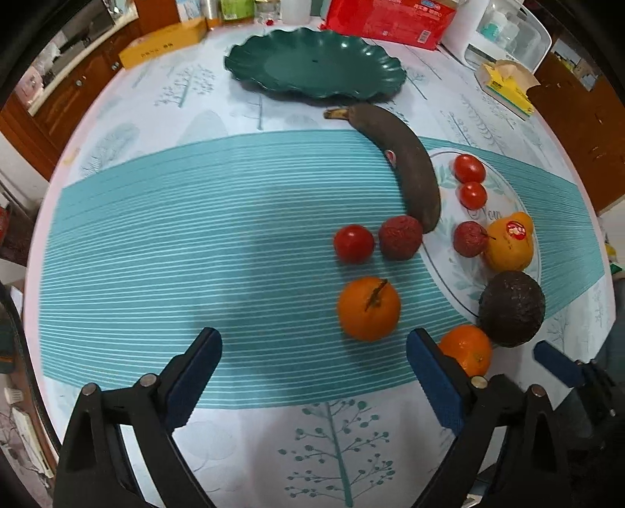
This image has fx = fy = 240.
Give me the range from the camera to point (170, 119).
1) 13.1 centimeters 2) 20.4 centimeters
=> 2
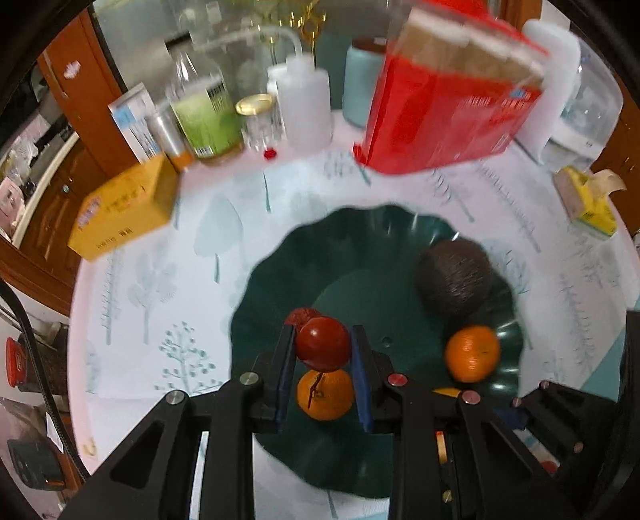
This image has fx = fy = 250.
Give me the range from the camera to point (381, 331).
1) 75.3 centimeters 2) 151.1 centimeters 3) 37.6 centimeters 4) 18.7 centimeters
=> 4
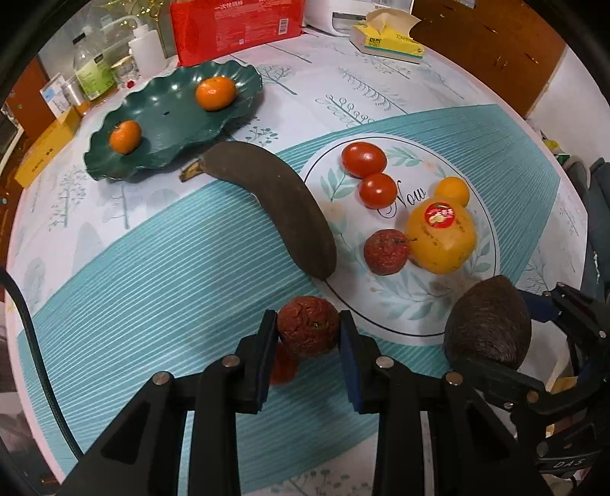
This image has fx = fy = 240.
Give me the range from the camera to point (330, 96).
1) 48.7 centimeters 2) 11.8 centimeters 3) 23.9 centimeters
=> 3
